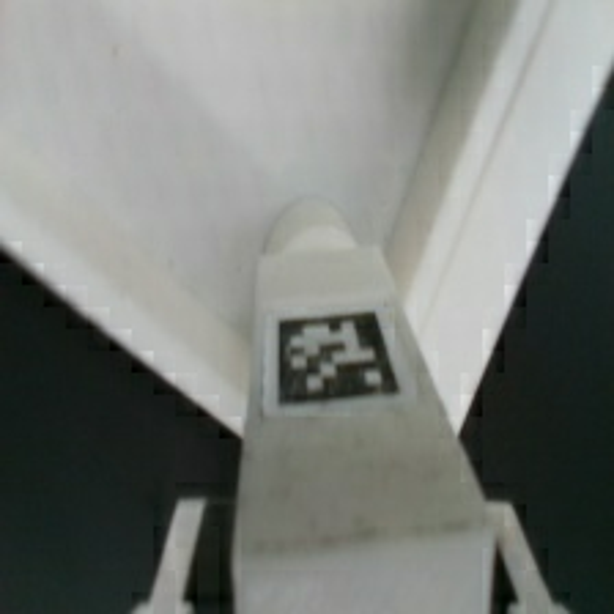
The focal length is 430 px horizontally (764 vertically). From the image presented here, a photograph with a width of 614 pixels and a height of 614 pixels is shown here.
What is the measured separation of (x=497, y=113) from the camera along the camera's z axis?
0.115 m

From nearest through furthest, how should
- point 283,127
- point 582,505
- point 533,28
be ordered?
point 533,28 < point 283,127 < point 582,505

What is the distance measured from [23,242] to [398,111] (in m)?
0.106

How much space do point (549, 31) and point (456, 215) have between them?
3.5 cm

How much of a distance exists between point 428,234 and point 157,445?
3.88 inches

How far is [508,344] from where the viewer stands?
160mm

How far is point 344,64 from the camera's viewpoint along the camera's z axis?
0.133 metres

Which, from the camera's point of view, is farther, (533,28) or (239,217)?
(239,217)

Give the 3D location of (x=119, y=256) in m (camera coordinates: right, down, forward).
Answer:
(-0.054, -0.007, 0.123)

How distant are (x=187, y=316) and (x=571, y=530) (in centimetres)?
16.0

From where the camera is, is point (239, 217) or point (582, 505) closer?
point (239, 217)

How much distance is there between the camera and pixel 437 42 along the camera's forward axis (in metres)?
0.135

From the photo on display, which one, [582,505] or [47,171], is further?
[582,505]

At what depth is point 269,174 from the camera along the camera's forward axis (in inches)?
5.33

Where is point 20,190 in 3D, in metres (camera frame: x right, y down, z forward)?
(-0.073, -0.016, 0.109)

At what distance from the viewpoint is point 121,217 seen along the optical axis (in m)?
0.132

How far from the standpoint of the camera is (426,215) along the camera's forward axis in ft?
0.408

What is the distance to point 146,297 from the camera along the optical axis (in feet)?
0.391

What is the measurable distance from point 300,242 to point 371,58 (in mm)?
39

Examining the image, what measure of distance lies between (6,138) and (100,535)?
0.261ft

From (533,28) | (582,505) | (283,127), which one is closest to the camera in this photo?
(533,28)

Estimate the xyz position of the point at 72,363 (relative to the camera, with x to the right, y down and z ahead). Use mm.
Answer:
(-78, 11, 141)

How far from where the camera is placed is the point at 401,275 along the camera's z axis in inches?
5.02
